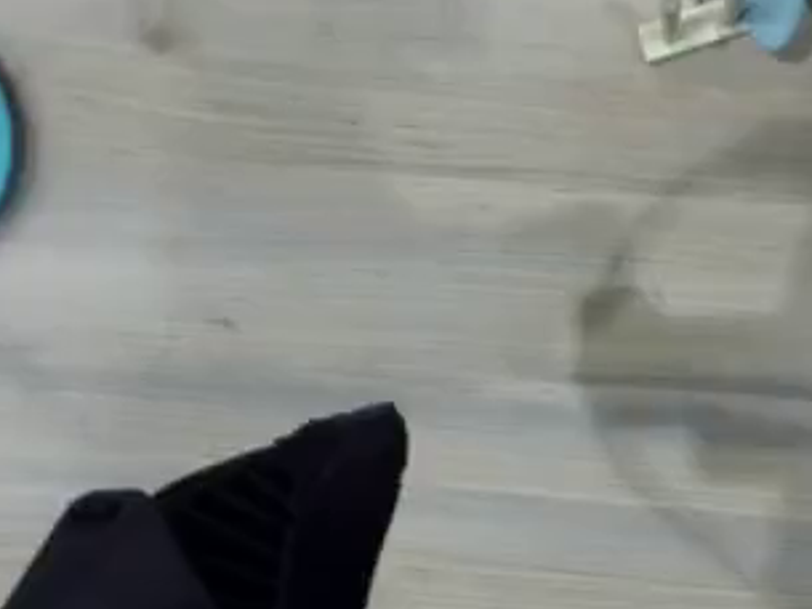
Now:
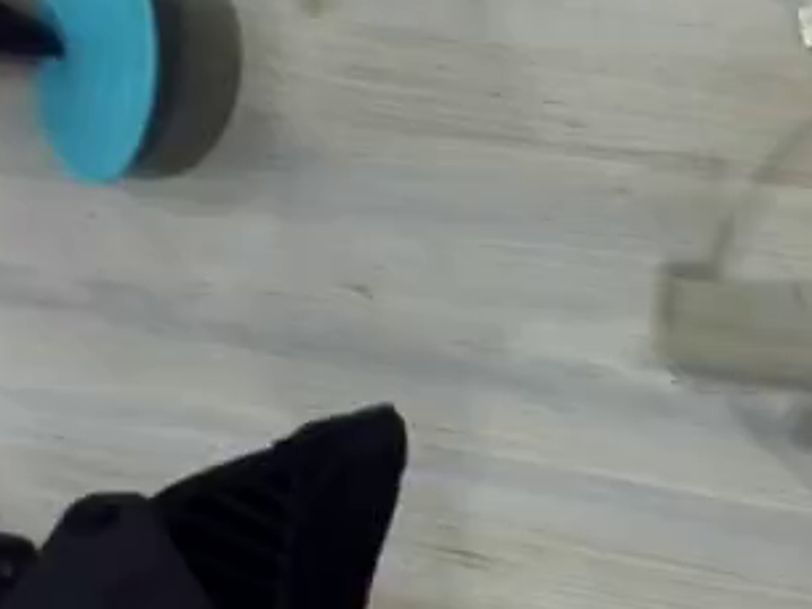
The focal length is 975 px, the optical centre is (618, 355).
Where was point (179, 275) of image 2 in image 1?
[26, 322]
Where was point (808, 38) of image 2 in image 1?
[648, 53]
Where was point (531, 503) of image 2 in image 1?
[414, 527]
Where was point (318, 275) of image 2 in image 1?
[178, 311]
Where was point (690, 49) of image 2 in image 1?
[541, 69]
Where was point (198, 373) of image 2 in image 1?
[51, 424]
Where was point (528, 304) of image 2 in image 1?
[398, 325]
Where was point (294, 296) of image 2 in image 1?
[153, 335]
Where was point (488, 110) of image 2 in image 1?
[346, 136]
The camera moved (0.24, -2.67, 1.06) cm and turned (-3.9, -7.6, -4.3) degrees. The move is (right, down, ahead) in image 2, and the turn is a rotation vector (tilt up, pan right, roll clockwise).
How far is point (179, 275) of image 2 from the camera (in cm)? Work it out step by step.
Same point in image 1: (26, 322)
Lens distortion: small
Corrected for the turn = (26, 322) rotated by (3.9, 7.6, 4.3) degrees = (194, 223)
Parallax in y = 223 − 275 = -52 px
Pixels from centre = 223 − 355 = -132 px
Depth = (focal length × move down − pixels from centre × move ahead) ÷ parallax = (975 × (-2.67) − (-132) × 1.06) ÷ (-52) = (-2603.25 − (-139.92)) ÷ (-52) = -2463.33 ÷ (-52) = 47.4 cm
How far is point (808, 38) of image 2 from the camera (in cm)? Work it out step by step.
Same point in image 1: (648, 53)
Lens distortion: small
Corrected for the turn = (648, 53) rotated by (3.9, 7.6, 4.3) degrees = (807, -18)
Parallax in y = -18 − 38 = -56 px
Pixels from centre = -18 − 355 = -373 px
Depth = (focal length × move down − pixels from centre × move ahead) ÷ parallax = (975 × (-2.67) − (-373) × 1.06) ÷ (-56) = (-2603.25 − (-395.38)) ÷ (-56) = -2207.87 ÷ (-56) = 39.4 cm
